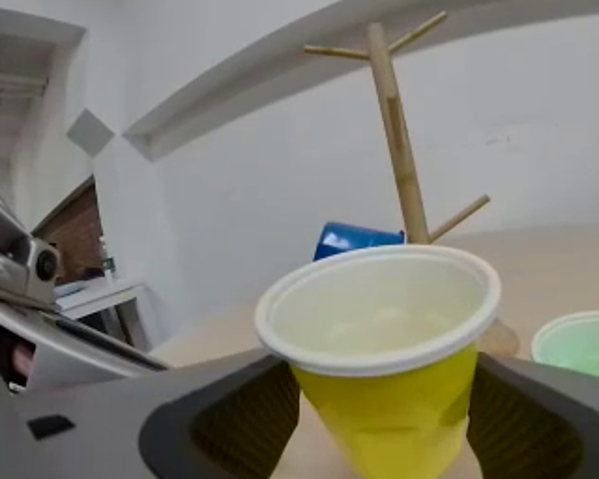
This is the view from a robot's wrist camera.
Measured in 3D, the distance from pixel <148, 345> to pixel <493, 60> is 1793 millimeters.
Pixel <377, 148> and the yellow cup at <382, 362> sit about 835 millimeters from each other.
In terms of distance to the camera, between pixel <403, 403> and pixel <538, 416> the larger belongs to pixel <403, 403>.
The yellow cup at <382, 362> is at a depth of 72 millimeters.
